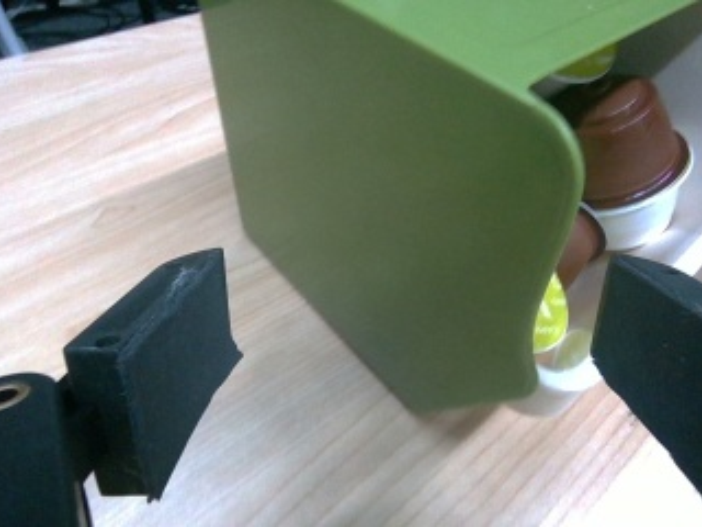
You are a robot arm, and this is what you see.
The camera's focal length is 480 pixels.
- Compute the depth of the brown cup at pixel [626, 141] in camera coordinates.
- 15.5 cm
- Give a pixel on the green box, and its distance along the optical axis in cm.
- [395, 207], 12.0 cm
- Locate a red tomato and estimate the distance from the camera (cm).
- red tomato not visible
